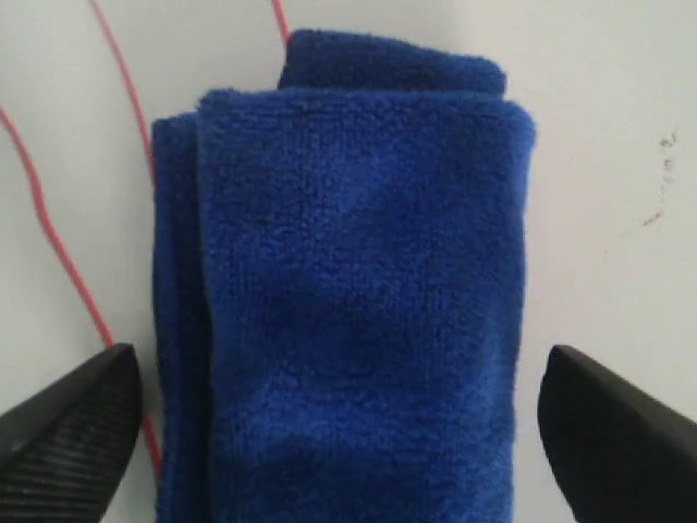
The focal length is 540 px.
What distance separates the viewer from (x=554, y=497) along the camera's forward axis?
150 millimetres

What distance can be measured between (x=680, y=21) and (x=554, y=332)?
0.096 m

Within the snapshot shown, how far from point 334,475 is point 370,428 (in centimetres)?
1.1

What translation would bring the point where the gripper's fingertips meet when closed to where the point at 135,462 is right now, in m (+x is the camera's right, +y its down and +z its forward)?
(-0.050, 0.022, 0.010)

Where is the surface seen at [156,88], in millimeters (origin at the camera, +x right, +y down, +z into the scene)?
(-47, -37, 133)

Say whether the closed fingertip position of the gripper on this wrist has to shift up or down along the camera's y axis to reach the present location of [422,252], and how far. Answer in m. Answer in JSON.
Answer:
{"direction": "up", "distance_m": 0.030}

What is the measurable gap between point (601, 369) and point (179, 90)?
0.114m

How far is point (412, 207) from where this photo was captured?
100 mm

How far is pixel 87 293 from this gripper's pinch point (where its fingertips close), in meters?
0.065

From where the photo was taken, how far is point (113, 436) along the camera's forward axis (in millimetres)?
104

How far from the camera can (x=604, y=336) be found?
152 mm

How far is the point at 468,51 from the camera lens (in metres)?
0.145

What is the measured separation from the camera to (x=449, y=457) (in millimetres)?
100

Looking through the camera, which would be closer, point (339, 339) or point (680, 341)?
point (339, 339)

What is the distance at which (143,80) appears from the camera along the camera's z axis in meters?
0.132

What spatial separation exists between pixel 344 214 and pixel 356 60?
0.034 metres

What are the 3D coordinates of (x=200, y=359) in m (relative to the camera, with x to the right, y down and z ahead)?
(-0.030, 0.024, 0.110)

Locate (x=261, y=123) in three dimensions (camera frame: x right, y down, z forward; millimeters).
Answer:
(-15, -21, 98)

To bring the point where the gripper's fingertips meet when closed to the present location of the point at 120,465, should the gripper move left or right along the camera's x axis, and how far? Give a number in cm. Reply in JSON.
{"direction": "left", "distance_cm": 4.4}

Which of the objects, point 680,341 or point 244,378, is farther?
point 680,341

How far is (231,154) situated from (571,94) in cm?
10.0

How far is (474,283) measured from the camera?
0.333 feet

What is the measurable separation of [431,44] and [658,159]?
72 mm

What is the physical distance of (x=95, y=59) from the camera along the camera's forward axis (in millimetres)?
131

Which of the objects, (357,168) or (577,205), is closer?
(357,168)
